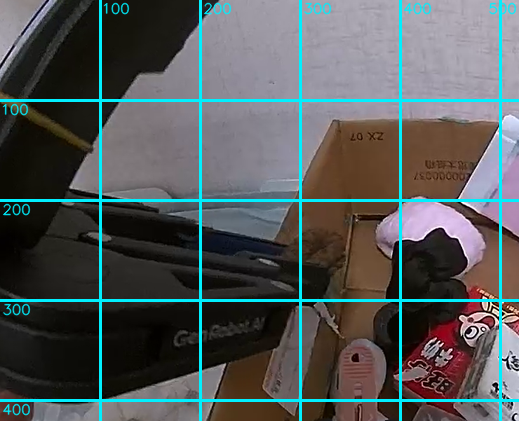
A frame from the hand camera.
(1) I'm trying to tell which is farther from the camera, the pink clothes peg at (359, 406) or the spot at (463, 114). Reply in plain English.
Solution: The spot at (463, 114), it's more distant.
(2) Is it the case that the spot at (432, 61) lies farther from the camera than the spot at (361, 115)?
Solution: No
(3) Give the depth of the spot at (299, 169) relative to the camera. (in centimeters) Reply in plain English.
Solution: The spot at (299, 169) sits about 39 centimetres away.
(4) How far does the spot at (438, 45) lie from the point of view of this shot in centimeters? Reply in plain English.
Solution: 26 centimetres.
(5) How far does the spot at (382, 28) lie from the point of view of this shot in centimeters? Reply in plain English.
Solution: About 27 centimetres.
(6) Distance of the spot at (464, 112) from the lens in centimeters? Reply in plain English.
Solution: Close to 28 centimetres.
